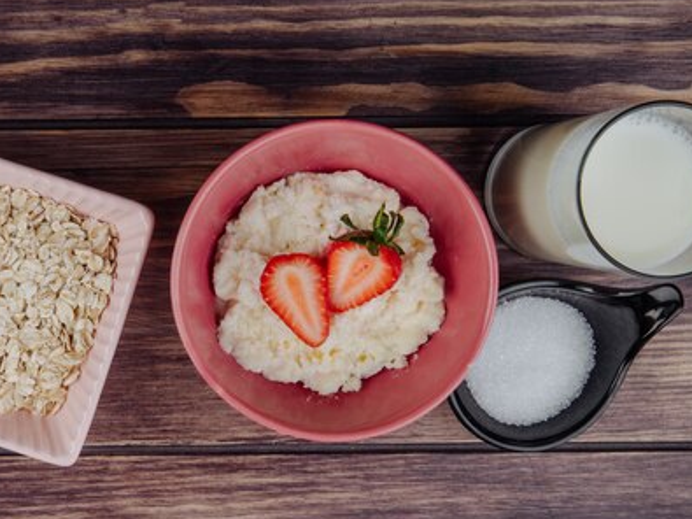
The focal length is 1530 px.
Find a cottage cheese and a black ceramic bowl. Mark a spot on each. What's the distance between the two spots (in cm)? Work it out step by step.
Cottage cheese: pixel (310, 234), depth: about 64.6 cm
Black ceramic bowl: pixel (610, 358), depth: about 68.2 cm
Offset in the image plane: about 14.7 cm
Depth offset = 68.2 - 64.6 = 3.6 cm
Total distance = sqrt(offset in the image plane^2 + depth offset^2) = sqrt(14.7^2 + 3.6^2) = 15.1 cm
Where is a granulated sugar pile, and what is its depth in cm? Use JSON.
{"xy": [533, 362], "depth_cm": 68.8}
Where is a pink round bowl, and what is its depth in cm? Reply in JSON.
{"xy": [449, 262], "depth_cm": 64.8}
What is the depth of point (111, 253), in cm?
67.3
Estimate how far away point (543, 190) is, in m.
0.645
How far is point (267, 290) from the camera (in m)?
0.629
